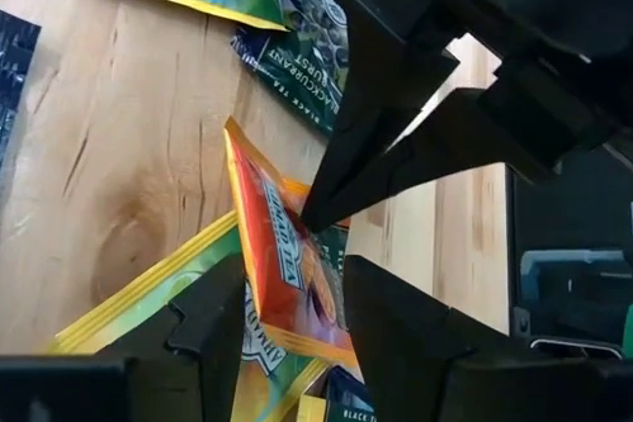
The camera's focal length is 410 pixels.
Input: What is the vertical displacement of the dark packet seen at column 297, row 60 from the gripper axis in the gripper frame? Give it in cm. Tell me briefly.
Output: That's 5.3 centimeters up, gripper frame.
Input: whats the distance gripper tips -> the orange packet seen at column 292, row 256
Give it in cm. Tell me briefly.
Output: About 1.4 centimeters straight-line.
